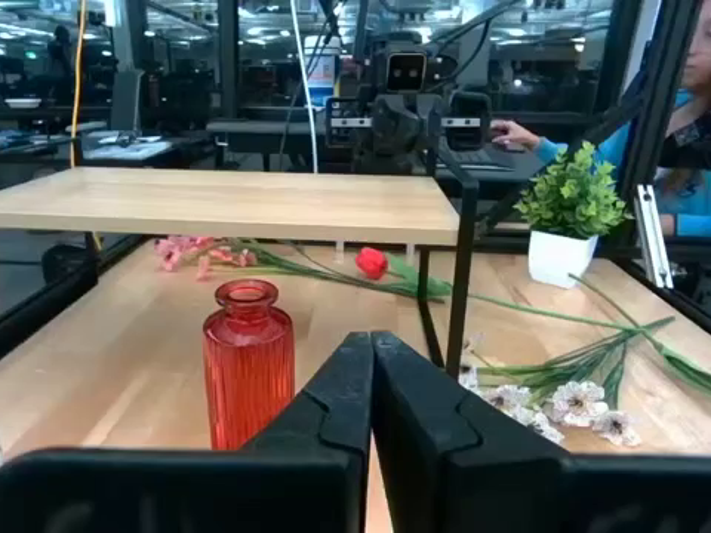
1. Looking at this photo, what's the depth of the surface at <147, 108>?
121.4 inches
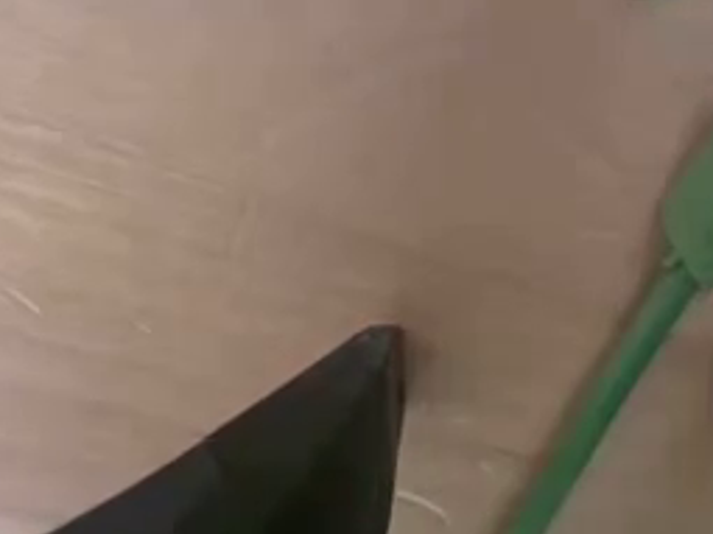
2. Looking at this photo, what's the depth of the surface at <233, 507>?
2.5 inches
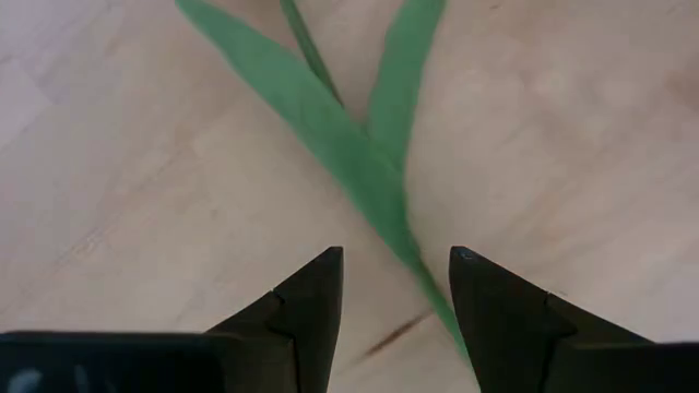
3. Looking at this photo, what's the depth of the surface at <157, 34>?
5.1 inches
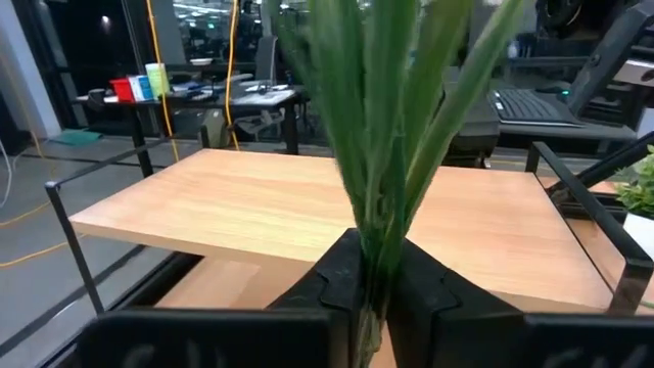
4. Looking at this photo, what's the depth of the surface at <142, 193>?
12.7 inches
